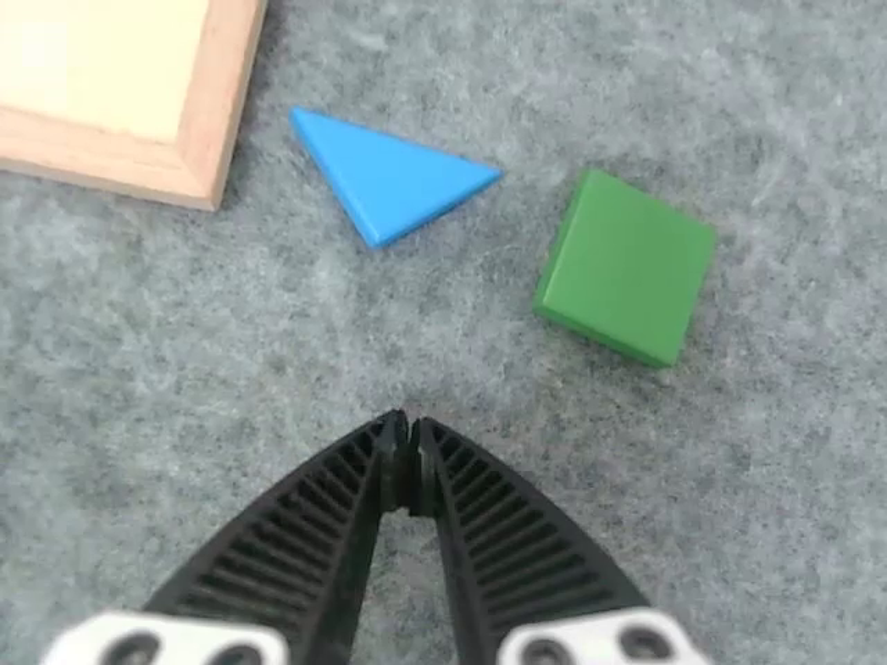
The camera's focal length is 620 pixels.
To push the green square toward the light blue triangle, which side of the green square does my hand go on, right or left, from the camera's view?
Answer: right
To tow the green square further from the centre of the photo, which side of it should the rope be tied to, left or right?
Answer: right
